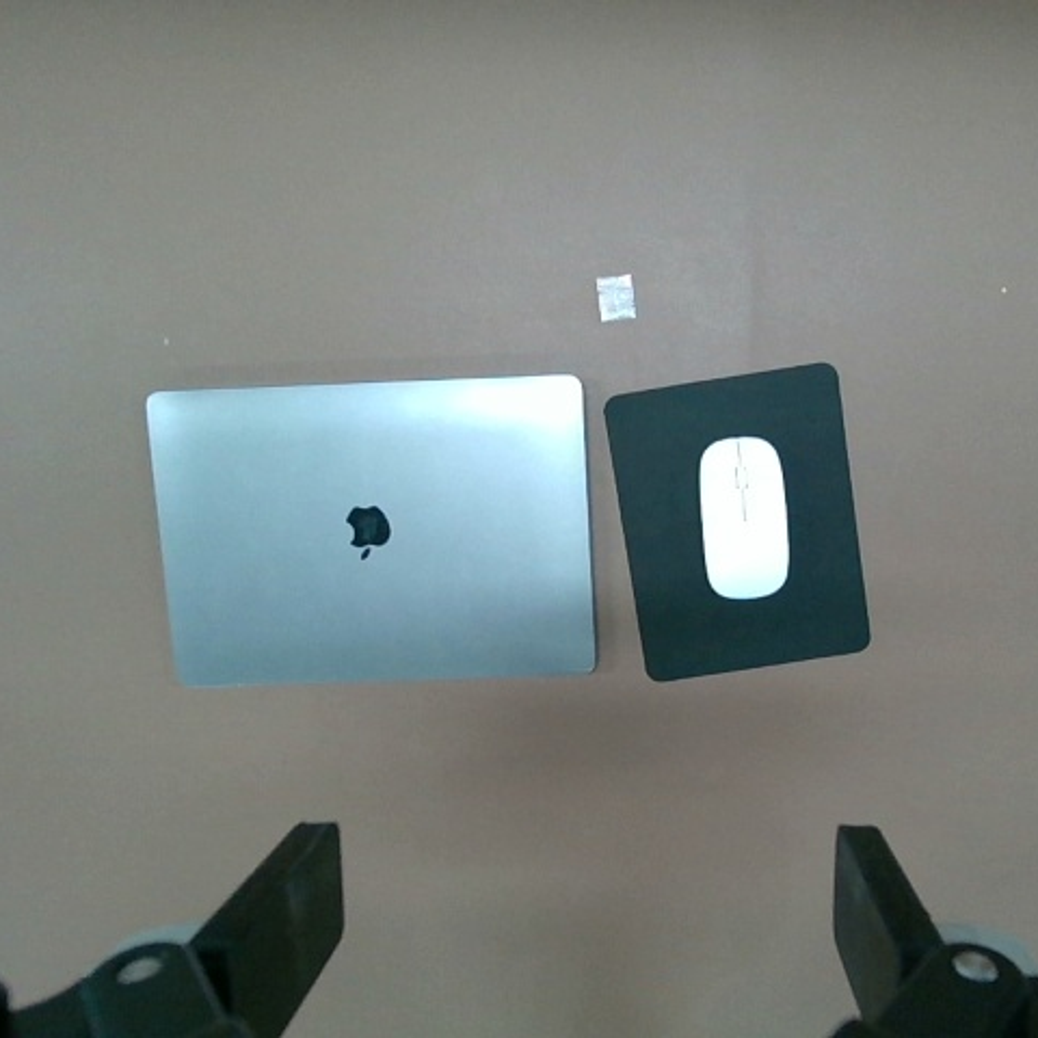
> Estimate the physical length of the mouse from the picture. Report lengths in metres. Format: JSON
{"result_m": 0.114}
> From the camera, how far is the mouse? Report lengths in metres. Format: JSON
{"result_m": 0.592}
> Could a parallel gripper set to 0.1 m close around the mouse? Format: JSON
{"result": true}
